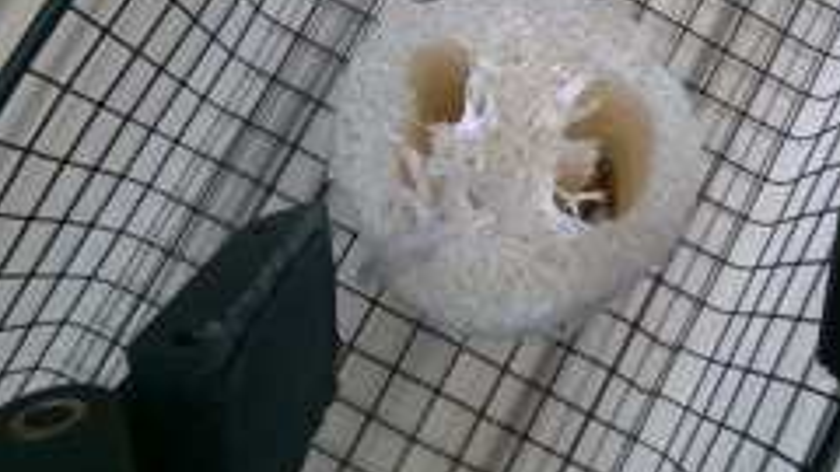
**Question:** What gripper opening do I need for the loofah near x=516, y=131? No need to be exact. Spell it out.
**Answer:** Six centimetres.

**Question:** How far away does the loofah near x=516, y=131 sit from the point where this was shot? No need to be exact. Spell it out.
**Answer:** Twelve centimetres.

